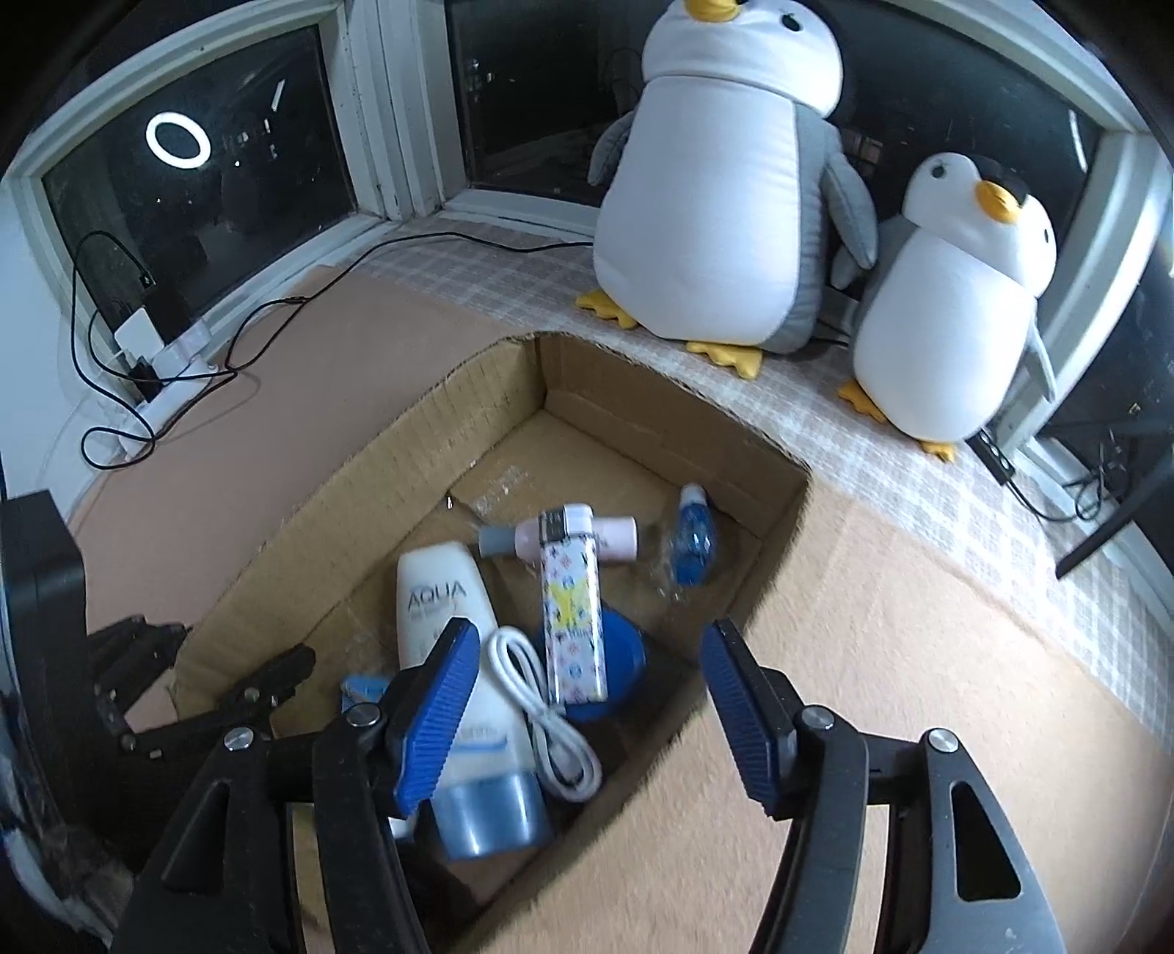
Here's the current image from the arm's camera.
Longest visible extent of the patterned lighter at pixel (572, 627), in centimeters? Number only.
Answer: 8.1
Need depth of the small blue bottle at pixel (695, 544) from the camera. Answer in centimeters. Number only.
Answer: 18.8
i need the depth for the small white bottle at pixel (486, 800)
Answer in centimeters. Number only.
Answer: 13.4
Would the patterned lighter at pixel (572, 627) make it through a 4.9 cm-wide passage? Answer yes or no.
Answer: Yes.
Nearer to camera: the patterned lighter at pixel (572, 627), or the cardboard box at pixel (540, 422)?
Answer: patterned lighter
